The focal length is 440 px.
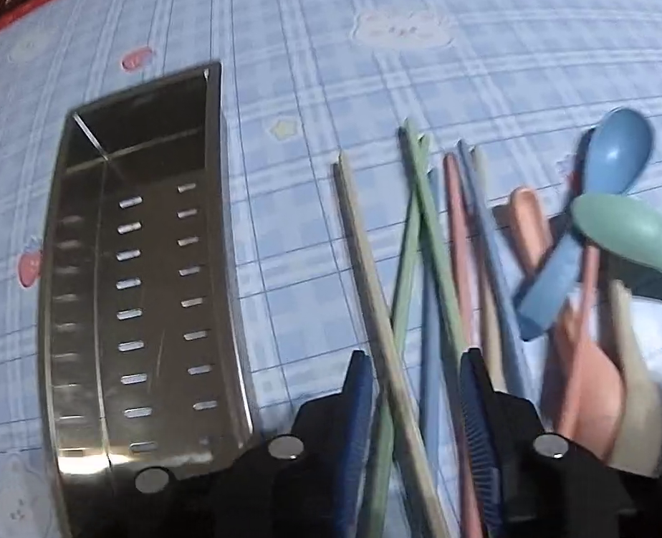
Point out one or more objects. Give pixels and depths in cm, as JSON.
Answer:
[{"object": "steel tray", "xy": [142, 285], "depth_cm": 20.8}]

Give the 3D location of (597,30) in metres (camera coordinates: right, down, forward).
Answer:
(0.191, -0.181, 0.250)

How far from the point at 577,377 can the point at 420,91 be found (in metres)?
0.175

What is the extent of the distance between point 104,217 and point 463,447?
0.217 m

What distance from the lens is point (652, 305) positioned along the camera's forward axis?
6.91 inches

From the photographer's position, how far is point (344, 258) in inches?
7.97

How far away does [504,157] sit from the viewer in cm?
21.4

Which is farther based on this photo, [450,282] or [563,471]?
[450,282]

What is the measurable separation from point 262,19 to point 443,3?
130 millimetres

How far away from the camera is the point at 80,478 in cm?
17.0

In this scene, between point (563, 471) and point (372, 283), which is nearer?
point (563, 471)

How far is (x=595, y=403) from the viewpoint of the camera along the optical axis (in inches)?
5.83

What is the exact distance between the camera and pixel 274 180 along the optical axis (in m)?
0.222

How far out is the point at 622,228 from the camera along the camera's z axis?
163mm

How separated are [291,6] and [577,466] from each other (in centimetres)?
31.9

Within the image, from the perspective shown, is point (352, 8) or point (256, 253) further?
point (352, 8)

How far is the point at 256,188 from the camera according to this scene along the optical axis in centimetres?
22.1

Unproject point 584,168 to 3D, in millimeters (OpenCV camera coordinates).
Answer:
(128, -52, 194)
